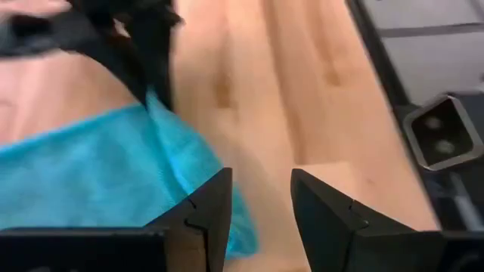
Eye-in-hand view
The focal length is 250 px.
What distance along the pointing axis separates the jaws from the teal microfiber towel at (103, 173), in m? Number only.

0.066

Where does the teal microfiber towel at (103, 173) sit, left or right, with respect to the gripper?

left

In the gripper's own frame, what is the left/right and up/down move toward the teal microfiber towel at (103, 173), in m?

0.116 to the left, then 0.032 down

